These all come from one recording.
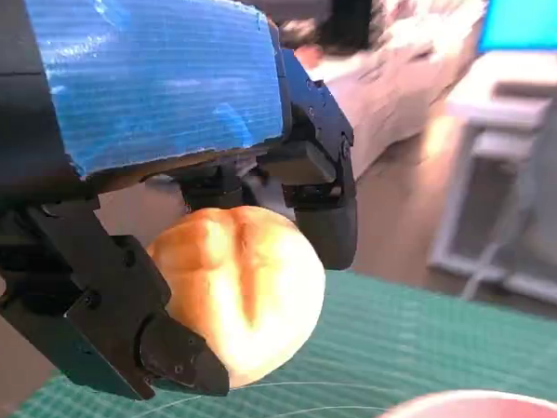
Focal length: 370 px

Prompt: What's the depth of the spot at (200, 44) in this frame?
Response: It's about 6.8 centimetres away.

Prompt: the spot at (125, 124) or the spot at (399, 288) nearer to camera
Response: The spot at (125, 124), by the look of it.

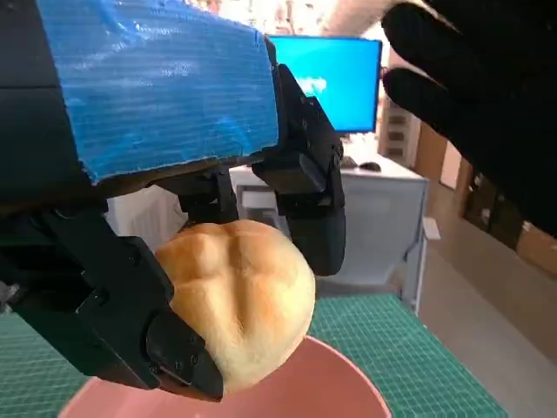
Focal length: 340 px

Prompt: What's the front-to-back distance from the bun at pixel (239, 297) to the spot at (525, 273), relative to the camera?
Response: The gap is 214.8 centimetres.

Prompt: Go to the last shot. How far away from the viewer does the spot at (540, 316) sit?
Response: That's 178.3 centimetres.

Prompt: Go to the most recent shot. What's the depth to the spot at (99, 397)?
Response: The spot at (99, 397) sits about 21.5 centimetres away.

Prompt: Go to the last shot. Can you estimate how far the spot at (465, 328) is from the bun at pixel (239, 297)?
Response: Roughly 187.9 centimetres in a straight line.

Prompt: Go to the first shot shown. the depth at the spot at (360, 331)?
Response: 33.3 centimetres, roughly.

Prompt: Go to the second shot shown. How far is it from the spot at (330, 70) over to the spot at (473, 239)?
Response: ~231.2 centimetres

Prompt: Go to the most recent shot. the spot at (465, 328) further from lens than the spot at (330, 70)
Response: yep

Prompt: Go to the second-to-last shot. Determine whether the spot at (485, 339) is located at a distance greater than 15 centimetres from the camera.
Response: yep

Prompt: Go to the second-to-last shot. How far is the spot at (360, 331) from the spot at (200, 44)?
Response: I get 31.4 centimetres.

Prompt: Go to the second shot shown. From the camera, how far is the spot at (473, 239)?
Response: Maybe 286.7 centimetres.

